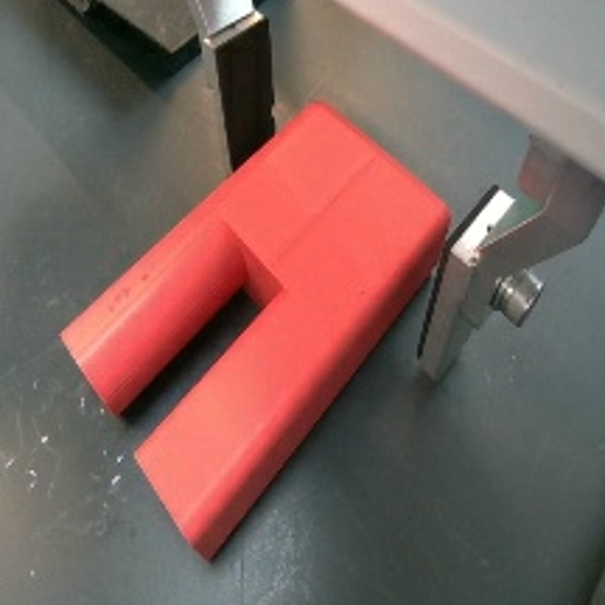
As seen in the photo, which lies farther from the camera: the point at (197, 119) or the point at (427, 547)?
A. the point at (197, 119)
B. the point at (427, 547)
Answer: A.
Estimate how far the point at (116, 536) lies from the point at (197, 119) in the physical scene.
A. 1.8 centimetres
B. 6.5 centimetres
C. 3.4 centimetres
D. 12.5 centimetres
Answer: D.
Guess how far the point at (79, 147) is from the lens.
A. 3.3 centimetres
B. 18.0 centimetres
C. 5.8 centimetres
D. 10.2 centimetres
Answer: B.
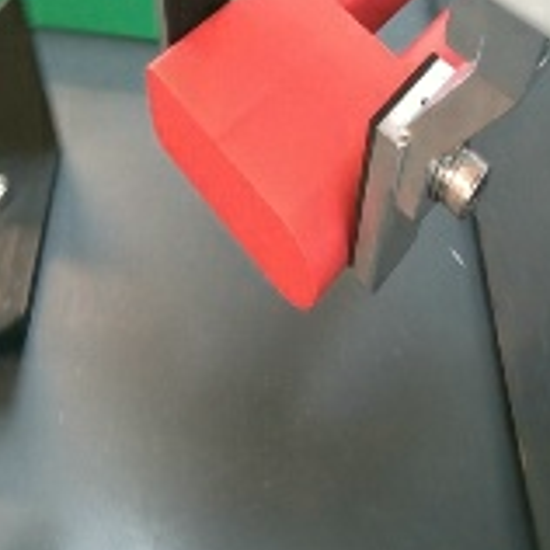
As seen in the photo, which lies farther from the camera: the point at (492, 200) or the point at (144, 485)?
A. the point at (144, 485)
B. the point at (492, 200)
Answer: B.
Estimate how far the point at (325, 443) lies from the point at (492, 363) in the physical scene.
A. 4.6 centimetres
B. 8.2 centimetres
C. 2.5 centimetres
D. 14.7 centimetres
Answer: B.
Guess how far the point at (255, 106) is from the lens.
A. 25.8 centimetres
B. 46.6 centimetres
C. 14.3 centimetres
Answer: C.
